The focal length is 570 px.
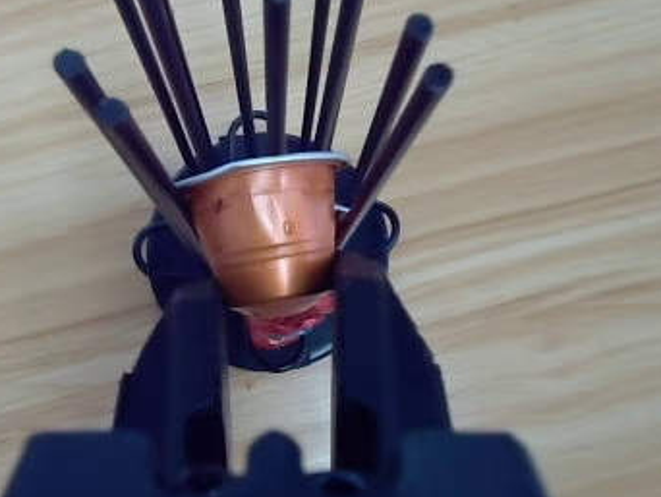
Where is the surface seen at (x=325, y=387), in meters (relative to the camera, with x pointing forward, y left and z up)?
(0.256, 0.002, -0.063)

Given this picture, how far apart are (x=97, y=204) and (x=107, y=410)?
0.096 meters

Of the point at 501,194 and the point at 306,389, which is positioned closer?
the point at 306,389

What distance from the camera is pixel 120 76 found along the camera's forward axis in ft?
0.906

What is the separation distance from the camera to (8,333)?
0.806 feet

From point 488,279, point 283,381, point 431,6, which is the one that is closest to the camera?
point 283,381

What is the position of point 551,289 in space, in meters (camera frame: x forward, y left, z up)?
(0.280, -0.103, -0.020)

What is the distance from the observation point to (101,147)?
0.268m

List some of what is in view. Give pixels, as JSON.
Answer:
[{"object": "capsule holder", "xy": [234, 41]}, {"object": "orange capsule", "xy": [267, 227]}]

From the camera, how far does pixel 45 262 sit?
10.02 inches

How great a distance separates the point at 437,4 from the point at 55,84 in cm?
19.1

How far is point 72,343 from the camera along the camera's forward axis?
248mm

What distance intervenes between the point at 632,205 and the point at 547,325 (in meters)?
0.072

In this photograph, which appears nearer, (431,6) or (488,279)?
(488,279)

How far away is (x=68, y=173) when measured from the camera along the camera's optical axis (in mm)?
264

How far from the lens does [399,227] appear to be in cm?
26.6

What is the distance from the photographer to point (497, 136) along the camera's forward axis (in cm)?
29.2

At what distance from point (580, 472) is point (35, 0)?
34.0 centimetres
